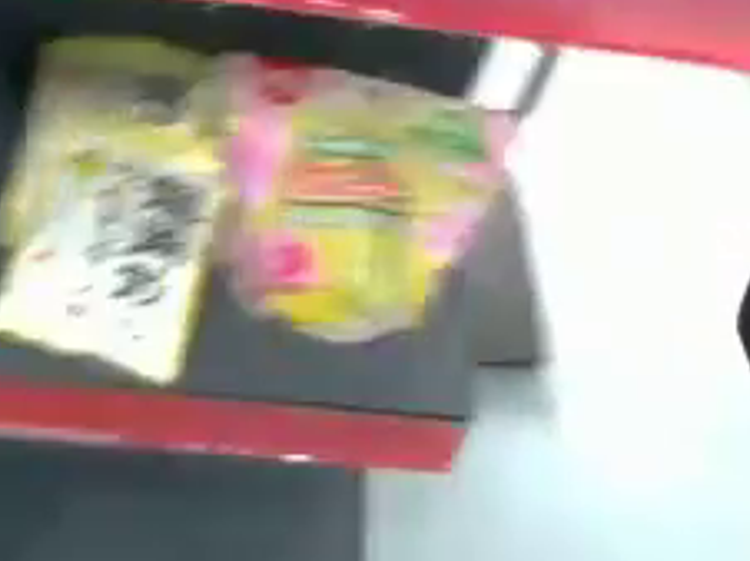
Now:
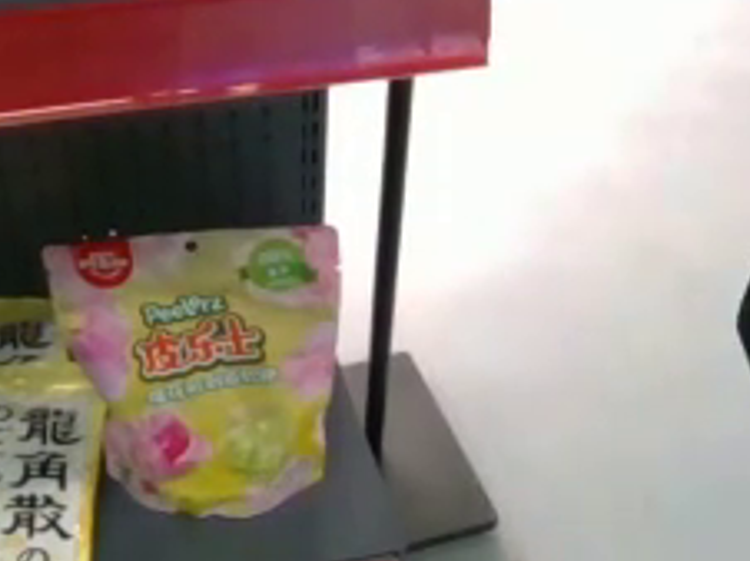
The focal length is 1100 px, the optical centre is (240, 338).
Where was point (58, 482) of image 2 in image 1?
[167, 261]
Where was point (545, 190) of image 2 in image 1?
hidden
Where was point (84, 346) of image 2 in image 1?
[234, 149]
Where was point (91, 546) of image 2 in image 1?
[186, 332]
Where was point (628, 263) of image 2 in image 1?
out of view
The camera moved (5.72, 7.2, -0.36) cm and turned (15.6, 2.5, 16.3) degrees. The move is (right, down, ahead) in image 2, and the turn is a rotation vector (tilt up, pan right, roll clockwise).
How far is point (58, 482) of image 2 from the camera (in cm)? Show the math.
In image 1: (167, 261)
Lens distortion: small
Corrected for the turn = (167, 261) rotated by (-15.6, -2.5, -16.3) degrees = (141, 591)
Parallax in y = 591 - 482 = 109 px
Pixels from centre = 591 - 338 = 253 px
Depth = (focal length · move down - pixels from centre · move ahead) / parallax = (1100 · 7.2 - 253 · (-0.36)) / 109 = (7920 - (-91.08)) / 109 = 8011.08 / 109 = 73.5 cm
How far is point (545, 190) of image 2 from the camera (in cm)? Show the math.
In image 1: hidden, so can't triangulate
Depth ≈ 186.2 cm
